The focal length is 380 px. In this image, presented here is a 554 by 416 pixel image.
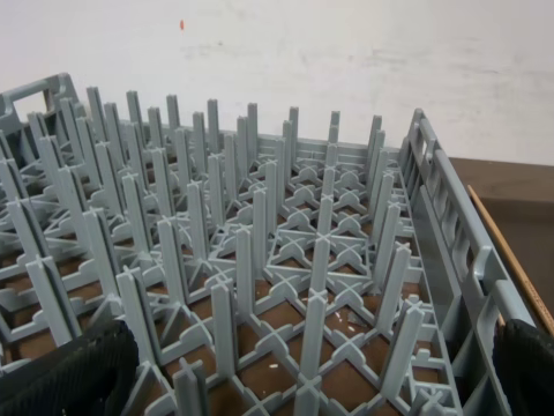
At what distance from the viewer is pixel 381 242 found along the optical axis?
0.318 meters

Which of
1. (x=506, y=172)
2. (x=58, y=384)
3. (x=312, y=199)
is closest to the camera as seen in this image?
(x=58, y=384)

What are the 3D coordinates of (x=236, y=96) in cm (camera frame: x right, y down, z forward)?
(-6.1, -17.1, 58.4)

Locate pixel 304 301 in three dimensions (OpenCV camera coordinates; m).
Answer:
(0.023, 0.078, 0.314)

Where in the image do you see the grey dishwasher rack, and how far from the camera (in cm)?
(239, 266), 26.6 cm

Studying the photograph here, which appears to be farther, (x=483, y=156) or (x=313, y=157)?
(x=483, y=156)

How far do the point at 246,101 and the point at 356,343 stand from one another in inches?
16.71

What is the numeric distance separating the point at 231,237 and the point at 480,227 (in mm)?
221

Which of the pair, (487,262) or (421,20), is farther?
(421,20)

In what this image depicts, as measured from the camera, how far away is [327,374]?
25.5 centimetres

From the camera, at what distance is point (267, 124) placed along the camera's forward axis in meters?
0.598

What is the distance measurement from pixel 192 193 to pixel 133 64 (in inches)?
14.71

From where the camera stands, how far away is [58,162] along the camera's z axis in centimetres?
38.3

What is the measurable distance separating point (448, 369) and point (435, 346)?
0.024 meters

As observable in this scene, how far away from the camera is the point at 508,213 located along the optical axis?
1.453 feet

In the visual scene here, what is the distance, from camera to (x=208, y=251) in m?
0.346

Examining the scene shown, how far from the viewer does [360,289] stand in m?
0.315

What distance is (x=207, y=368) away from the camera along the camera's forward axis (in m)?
0.260
